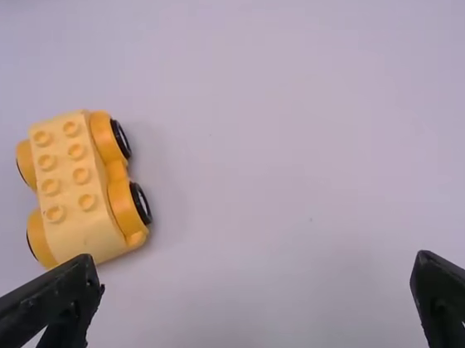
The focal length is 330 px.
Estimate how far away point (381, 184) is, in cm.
22.0
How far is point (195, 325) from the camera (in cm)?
17.9
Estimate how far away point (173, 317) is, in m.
0.18
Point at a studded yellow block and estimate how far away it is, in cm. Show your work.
Position in the image: (75, 161)
Endpoints: (54, 118), (100, 262)
Apparent span = √((100 - 54)² + (262 - 118)²) = 151 px
Actual span ≈ 8.7 cm
Depth = focal length × actual span / apparent span = 330 × 8.7 / 151 = 19.0 cm
